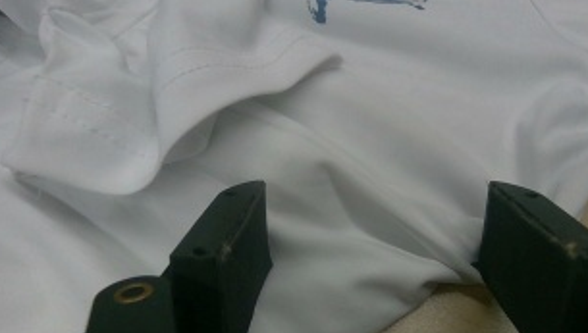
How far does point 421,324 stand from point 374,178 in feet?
0.11

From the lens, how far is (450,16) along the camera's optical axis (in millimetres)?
145

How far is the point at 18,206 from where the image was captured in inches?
4.07

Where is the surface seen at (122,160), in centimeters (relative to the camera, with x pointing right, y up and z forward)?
(-4.0, 0.1, 10.3)

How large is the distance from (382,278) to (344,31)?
91 millimetres

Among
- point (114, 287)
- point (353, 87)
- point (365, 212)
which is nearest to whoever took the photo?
point (114, 287)

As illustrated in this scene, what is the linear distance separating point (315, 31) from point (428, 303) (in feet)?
0.32

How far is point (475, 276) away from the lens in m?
0.09

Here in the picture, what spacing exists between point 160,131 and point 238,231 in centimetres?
3.1

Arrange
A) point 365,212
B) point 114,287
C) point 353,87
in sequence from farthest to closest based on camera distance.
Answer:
point 353,87, point 365,212, point 114,287

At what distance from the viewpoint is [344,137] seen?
10.9 cm

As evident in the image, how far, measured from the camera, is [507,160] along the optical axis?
0.10 metres

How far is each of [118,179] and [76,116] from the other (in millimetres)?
18

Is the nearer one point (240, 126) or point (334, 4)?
point (240, 126)

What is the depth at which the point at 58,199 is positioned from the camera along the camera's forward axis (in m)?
0.10

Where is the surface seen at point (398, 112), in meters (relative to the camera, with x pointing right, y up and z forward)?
(0.029, 0.015, 0.113)

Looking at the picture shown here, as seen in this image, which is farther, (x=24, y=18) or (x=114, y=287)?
(x=24, y=18)

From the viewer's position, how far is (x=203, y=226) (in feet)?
0.25

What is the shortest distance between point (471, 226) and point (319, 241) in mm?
35

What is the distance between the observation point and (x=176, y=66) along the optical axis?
0.10 metres

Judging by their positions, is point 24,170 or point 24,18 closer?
point 24,170

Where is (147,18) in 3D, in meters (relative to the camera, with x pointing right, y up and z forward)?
(-0.049, 0.050, 0.150)

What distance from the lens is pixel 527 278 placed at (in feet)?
0.23
